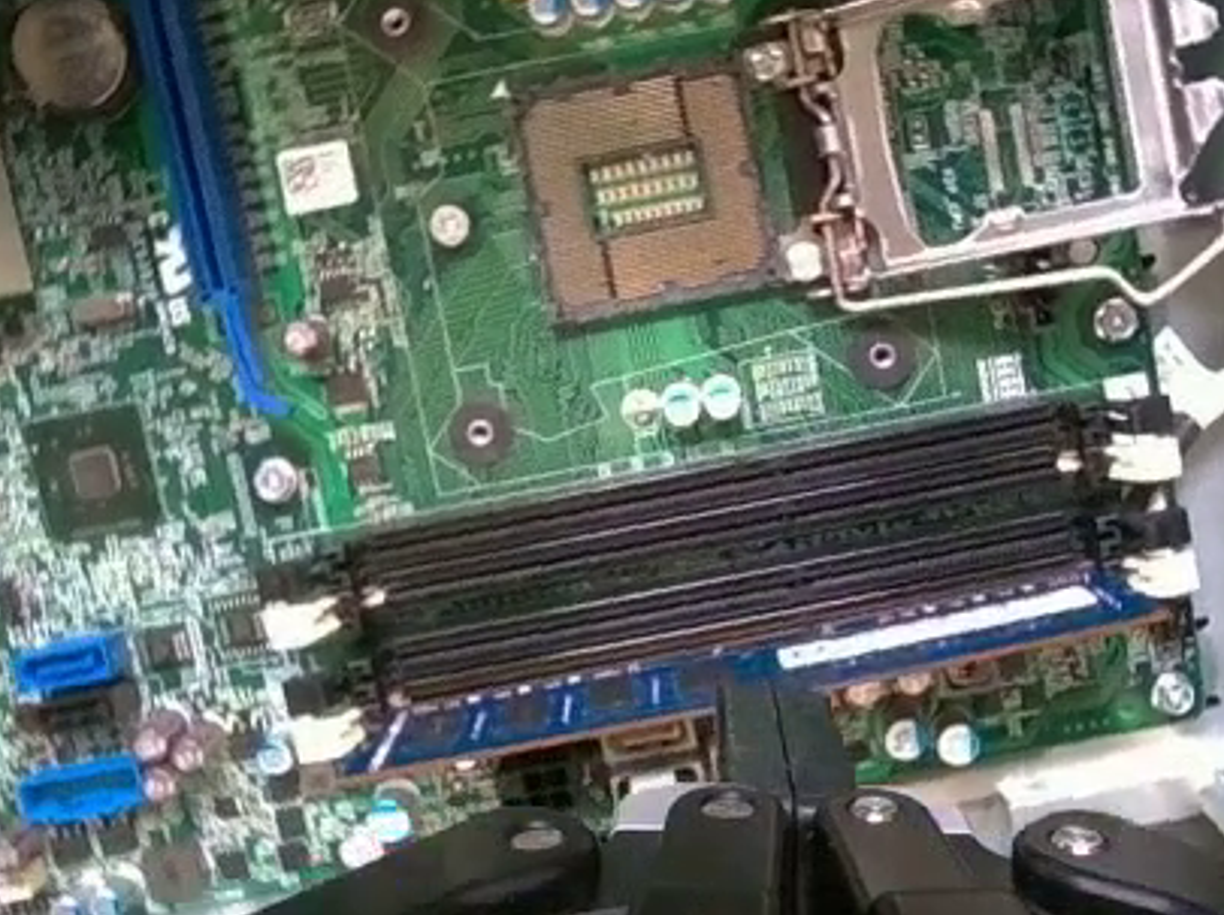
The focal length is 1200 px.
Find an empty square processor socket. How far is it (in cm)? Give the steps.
Pixel: (633, 191)
Edges: (532, 213), (754, 167)
Apparent size = sqrt((754 - 532)**2 + (213 - 167)**2) = 227 px
Real size ~ 4.0 cm
Depth = focal length * real size / apparent size = 1200 * 4.0 / 227 = 21.1 cm
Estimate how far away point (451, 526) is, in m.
0.216
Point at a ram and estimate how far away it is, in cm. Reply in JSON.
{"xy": [944, 644], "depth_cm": 19.3}
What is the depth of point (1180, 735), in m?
0.237
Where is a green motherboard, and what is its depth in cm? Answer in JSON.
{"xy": [415, 321], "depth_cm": 21.7}
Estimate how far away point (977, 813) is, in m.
0.241
